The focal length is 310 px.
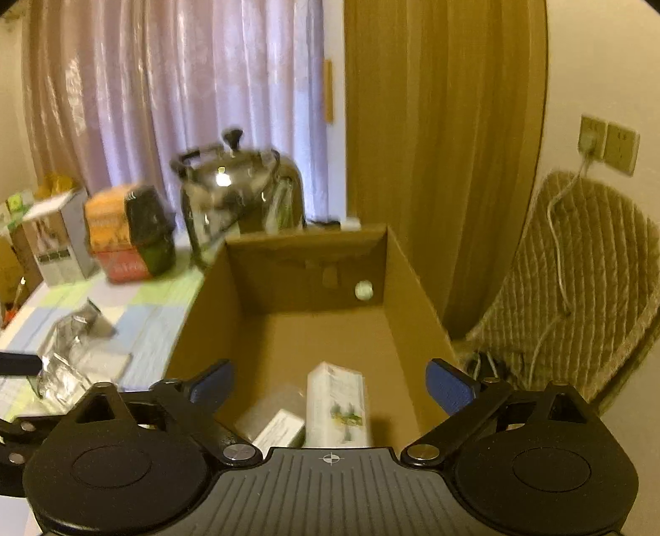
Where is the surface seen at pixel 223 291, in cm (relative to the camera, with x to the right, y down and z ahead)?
(-12.9, 2.7, 36.5)

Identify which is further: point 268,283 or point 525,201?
point 525,201

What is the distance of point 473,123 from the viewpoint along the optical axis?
61.1cm

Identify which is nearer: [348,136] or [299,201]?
[299,201]

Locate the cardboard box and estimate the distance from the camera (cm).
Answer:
(409, 290), 31.4 cm

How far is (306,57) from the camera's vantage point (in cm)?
118.1

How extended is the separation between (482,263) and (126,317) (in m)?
0.87

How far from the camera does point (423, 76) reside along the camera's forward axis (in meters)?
0.56

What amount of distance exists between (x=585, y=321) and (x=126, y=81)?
1.90 metres

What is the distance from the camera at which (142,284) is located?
20.87 inches

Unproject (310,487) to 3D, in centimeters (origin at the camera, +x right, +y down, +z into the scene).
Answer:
(-0.4, 3.9, 4.6)

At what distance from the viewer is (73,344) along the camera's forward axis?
1.162ft

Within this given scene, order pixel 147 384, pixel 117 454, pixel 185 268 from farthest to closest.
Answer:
1. pixel 185 268
2. pixel 147 384
3. pixel 117 454

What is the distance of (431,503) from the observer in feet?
0.13

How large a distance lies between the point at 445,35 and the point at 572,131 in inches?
13.90

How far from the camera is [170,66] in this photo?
3.701 ft

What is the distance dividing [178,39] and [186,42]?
0.154 ft

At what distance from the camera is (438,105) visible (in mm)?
589
